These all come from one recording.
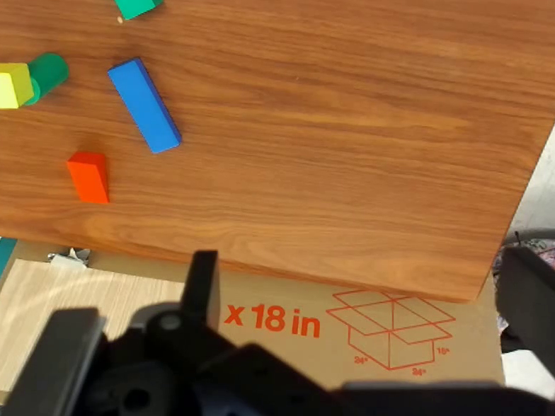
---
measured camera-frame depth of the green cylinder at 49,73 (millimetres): 468
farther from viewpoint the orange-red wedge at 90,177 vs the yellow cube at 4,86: orange-red wedge
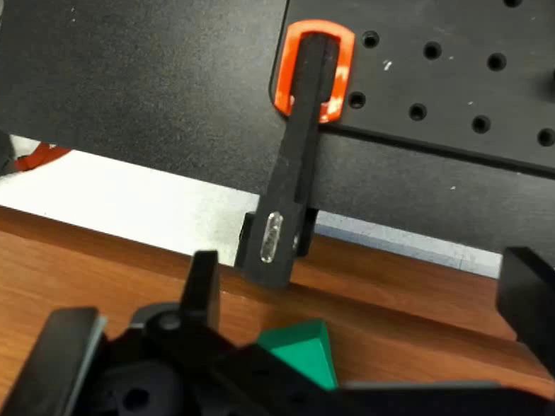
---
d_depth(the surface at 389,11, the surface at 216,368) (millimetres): 125
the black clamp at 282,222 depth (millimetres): 193
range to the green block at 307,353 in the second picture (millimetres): 194
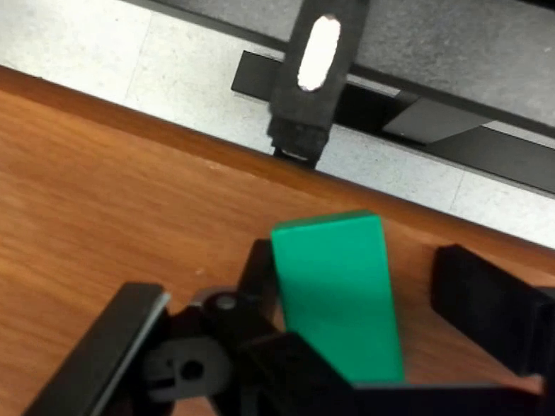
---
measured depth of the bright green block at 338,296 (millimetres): 134
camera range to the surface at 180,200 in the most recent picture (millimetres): 171
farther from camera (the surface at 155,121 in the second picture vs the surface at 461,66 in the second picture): surface at 155,121 in the second picture
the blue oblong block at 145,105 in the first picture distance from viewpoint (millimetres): 493
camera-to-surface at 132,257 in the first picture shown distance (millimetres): 625
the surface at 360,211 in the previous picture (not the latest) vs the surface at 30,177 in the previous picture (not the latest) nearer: surface at 360,211 in the previous picture (not the latest)
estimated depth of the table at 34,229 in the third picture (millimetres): 176
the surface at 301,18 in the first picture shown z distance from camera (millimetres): 450
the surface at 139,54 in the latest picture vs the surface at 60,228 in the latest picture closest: surface at 60,228 in the latest picture
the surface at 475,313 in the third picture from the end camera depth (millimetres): 603
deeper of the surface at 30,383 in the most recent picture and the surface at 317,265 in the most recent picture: surface at 30,383 in the most recent picture
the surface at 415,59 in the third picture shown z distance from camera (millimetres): 171
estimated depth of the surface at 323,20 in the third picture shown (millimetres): 129
